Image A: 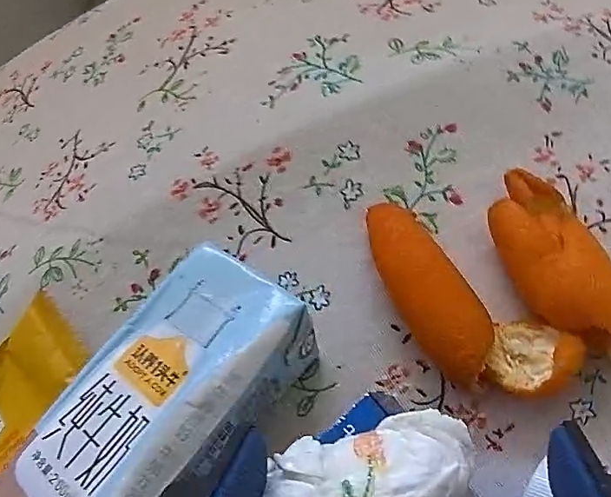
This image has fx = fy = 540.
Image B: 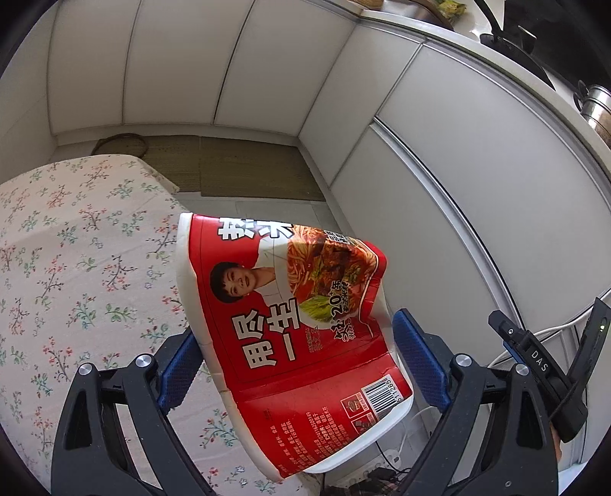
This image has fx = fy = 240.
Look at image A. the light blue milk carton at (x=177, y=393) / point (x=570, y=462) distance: 4.3 in
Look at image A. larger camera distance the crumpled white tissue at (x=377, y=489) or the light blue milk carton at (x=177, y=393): the light blue milk carton
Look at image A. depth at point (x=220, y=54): 10.8 in
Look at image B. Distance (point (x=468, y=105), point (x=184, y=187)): 33.5 in
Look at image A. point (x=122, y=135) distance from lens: 10.4 in
